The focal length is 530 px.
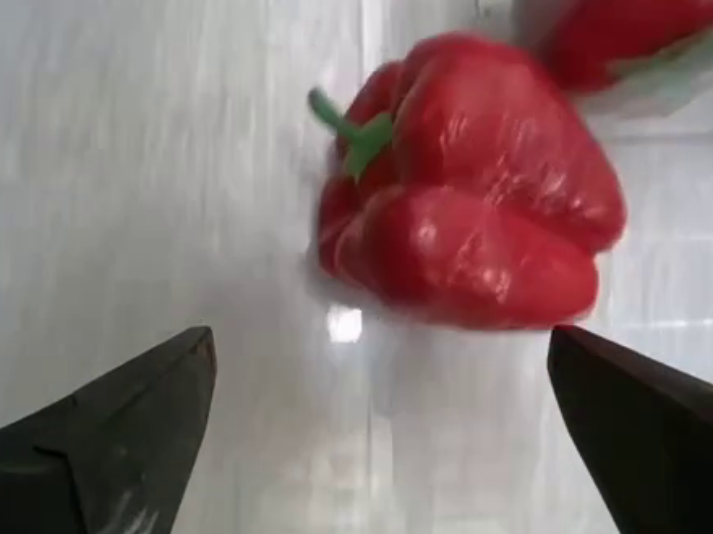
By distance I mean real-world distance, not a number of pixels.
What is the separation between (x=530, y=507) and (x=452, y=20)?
6.16 inches

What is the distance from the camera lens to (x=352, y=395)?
0.157 m

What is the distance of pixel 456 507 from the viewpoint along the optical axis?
0.528 ft

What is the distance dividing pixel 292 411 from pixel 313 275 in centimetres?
4.1

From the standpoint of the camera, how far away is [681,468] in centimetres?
7.3

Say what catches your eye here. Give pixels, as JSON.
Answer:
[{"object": "red pepper", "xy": [467, 194]}]

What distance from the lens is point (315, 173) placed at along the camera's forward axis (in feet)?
0.523

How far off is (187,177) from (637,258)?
0.480ft

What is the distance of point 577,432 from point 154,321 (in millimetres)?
112

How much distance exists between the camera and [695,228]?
7.10 inches

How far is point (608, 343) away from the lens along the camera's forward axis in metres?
0.097

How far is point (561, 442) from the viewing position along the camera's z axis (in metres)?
0.168

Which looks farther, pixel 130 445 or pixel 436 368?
pixel 436 368

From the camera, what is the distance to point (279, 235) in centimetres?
15.7

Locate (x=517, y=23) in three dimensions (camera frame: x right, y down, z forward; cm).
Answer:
(5.1, -7.8, 16.8)

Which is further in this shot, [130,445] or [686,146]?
[686,146]

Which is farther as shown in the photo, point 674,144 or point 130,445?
point 674,144

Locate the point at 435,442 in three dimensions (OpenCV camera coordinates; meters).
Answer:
(0.024, 0.054, 0.161)
